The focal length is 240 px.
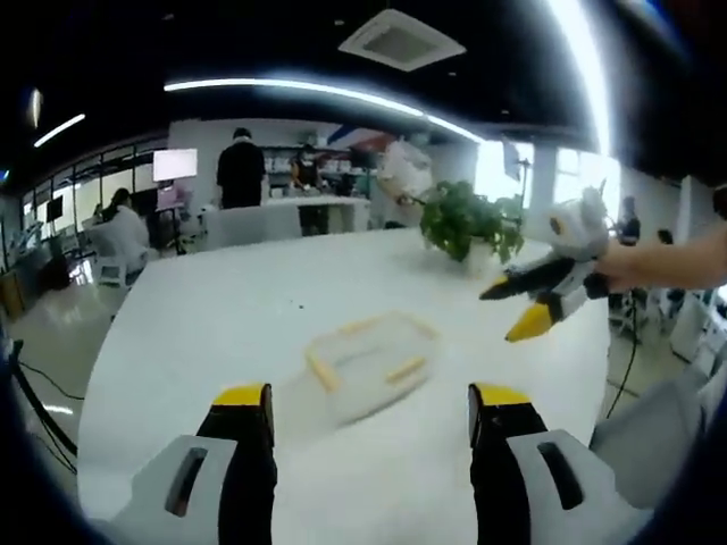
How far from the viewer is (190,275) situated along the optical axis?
0.618 metres

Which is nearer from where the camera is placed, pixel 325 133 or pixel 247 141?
pixel 247 141

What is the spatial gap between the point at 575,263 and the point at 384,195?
151.1 cm

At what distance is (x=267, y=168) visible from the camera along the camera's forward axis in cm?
415.3

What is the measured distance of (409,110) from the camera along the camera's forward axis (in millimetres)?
3636

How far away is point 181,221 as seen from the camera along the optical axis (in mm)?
3254

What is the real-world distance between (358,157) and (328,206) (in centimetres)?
134.9

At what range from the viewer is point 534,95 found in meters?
2.207

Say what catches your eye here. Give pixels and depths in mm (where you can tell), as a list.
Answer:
- potted plant [466, 224]: 701 mm
- clear plastic food container [369, 360]

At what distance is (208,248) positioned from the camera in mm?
863

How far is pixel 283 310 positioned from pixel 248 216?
2.144ft

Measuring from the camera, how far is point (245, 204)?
207.3 centimetres

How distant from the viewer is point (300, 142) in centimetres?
429.5

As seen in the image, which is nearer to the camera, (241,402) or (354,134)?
(241,402)

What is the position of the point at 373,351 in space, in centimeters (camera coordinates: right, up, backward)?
(0.4, -13.5, -40.1)

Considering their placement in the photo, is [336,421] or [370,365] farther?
[370,365]

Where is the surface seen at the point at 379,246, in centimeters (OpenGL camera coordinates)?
(3.9, 11.0, -103.1)

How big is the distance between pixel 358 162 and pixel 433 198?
3.844 meters
